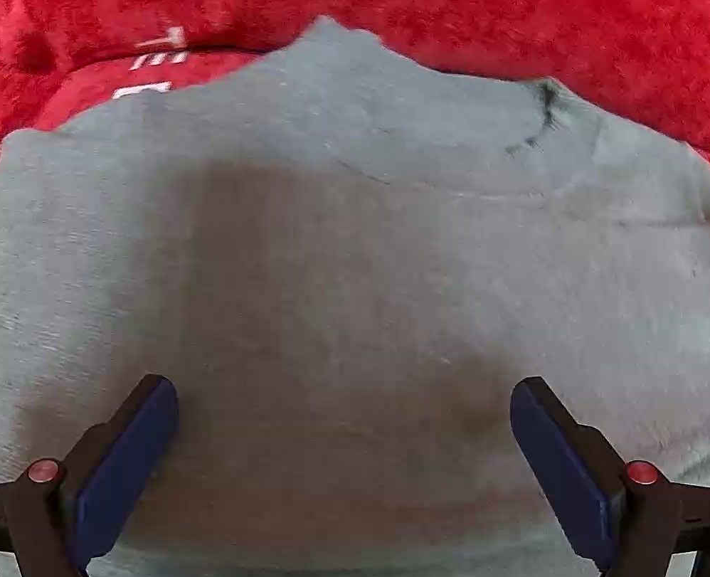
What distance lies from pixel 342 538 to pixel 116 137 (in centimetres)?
17.6

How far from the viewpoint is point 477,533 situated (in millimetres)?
116

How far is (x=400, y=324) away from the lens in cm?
14.7

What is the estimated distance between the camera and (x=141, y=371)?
126 mm

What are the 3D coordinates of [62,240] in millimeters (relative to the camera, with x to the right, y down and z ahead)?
(-110, -16, 139)

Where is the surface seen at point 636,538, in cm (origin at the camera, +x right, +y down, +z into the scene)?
(4.9, 4.4, 5.6)

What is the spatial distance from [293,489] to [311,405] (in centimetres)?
2.7

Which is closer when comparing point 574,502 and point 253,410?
point 574,502

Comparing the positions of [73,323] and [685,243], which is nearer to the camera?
[73,323]

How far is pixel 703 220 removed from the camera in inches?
7.60

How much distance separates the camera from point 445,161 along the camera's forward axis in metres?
0.18

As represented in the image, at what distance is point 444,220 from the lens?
0.17m

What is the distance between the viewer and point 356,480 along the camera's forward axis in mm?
121

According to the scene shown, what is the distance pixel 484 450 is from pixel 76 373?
5.25 inches

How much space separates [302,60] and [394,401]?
154mm

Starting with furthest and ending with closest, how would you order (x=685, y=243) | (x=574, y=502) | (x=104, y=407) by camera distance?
(x=685, y=243) → (x=104, y=407) → (x=574, y=502)

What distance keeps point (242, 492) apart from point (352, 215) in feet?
0.34

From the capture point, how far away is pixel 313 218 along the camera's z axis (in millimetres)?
161

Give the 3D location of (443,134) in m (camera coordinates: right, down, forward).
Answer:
(0.041, -0.069, 0.188)

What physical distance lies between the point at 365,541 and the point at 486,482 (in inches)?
1.63

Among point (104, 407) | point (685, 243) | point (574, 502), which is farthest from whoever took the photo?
point (685, 243)

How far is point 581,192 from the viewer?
186 millimetres

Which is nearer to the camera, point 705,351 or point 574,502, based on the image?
point 574,502
